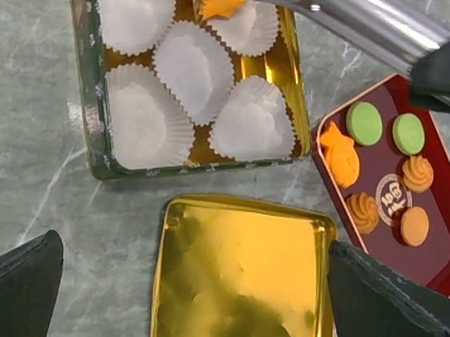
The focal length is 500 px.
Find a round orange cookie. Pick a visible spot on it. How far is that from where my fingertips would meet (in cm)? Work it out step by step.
Where the fingertips would meet: at (193, 248), depth ≈ 14.9 cm
Round orange cookie: at (415, 224), depth ≈ 52.0 cm
Ahead = object depth − fingertip depth = 52.0 − 14.9 = 37.1 cm
Right of the fingertips ≈ 21.9 cm
Down from the fingertips ≈ 1.8 cm
Total distance = √(ahead² + right² + down²) = √(37.1² + 21.9² + 1.8²) = 43.1 cm
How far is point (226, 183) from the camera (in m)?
0.423
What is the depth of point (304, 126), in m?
0.415
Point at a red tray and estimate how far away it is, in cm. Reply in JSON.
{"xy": [449, 255], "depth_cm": 55.7}
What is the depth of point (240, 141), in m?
0.401
